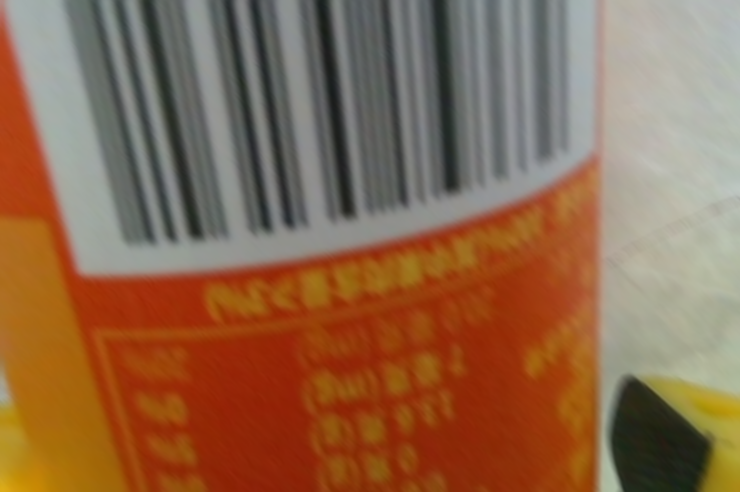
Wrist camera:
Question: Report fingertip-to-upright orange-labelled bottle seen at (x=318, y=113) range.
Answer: 7.2 cm.

